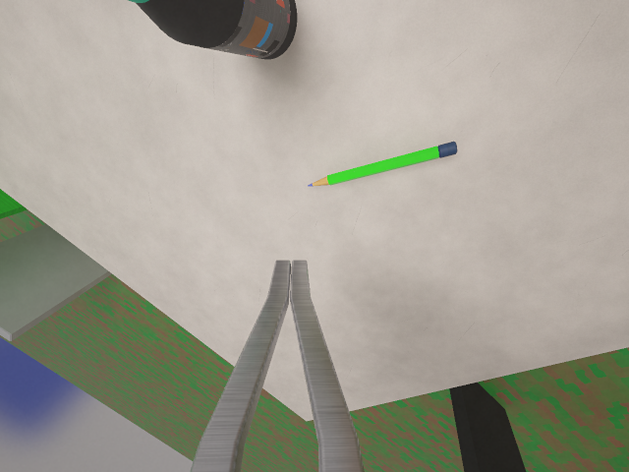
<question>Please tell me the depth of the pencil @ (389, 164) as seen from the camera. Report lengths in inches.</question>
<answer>8 inches from the camera.</answer>
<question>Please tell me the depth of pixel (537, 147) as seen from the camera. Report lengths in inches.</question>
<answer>7 inches from the camera.</answer>
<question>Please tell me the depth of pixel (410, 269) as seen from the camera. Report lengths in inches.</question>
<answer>10 inches from the camera.</answer>
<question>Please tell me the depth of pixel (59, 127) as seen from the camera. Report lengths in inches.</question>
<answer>11 inches from the camera.</answer>
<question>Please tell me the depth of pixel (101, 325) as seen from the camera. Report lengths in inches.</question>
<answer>79 inches from the camera.</answer>
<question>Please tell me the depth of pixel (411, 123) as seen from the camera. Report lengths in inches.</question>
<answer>8 inches from the camera.</answer>
